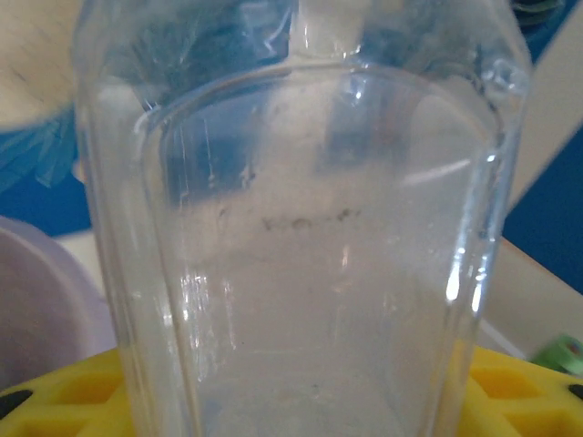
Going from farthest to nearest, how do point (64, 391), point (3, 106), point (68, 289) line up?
1. point (3, 106)
2. point (68, 289)
3. point (64, 391)

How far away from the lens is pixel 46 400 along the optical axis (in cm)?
6.1

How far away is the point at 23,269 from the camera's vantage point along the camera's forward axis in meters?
0.20

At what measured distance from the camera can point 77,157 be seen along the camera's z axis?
1.203 feet

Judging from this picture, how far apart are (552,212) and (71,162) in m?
0.73

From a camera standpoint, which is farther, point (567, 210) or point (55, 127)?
point (567, 210)

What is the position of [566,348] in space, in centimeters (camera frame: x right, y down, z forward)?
(41.2, 19.6, 53.2)

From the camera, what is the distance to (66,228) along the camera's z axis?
41.0cm

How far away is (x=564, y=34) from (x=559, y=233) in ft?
1.07

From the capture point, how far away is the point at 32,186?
0.36m

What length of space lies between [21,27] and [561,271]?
813 mm

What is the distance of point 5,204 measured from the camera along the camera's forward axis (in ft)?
1.15

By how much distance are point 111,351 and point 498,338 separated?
748mm

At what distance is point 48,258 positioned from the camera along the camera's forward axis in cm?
19.5

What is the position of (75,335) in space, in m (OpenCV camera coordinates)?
(-0.107, 0.058, 0.175)

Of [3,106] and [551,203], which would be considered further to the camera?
[551,203]

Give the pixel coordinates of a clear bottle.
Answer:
(301, 238)

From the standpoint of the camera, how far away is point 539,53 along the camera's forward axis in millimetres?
586
